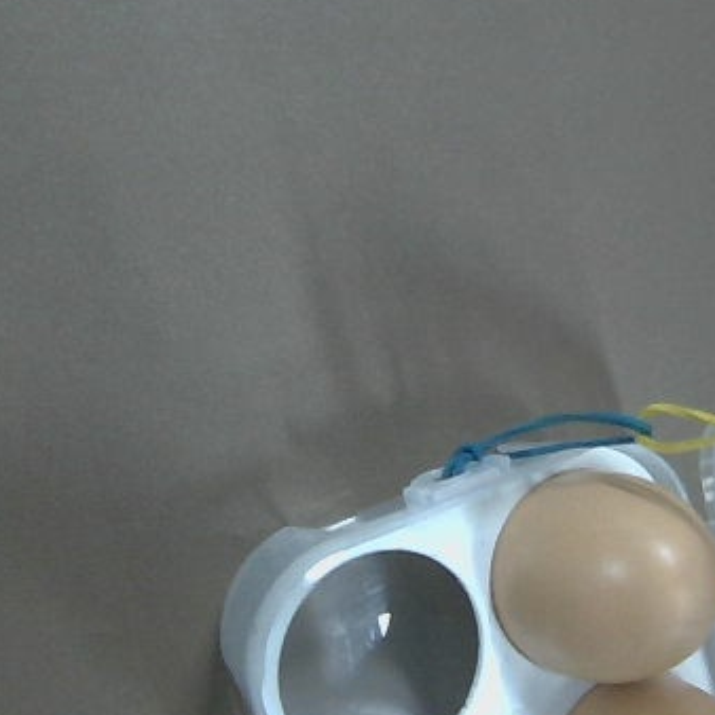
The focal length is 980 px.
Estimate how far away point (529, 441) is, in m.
0.24
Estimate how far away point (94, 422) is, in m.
0.20
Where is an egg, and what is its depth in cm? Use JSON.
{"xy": [610, 567], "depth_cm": 18.6}
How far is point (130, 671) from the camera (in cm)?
20.0
